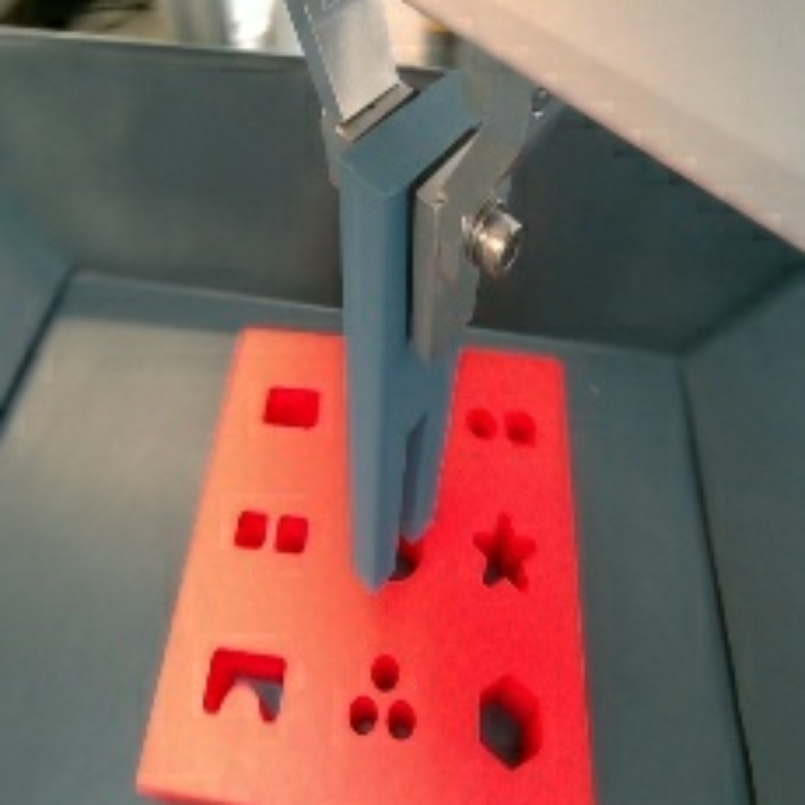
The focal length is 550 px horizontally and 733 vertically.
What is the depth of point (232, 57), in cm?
38.2
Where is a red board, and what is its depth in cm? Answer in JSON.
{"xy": [446, 705], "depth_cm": 28.9}
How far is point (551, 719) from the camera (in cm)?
28.6
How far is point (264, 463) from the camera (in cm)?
35.2
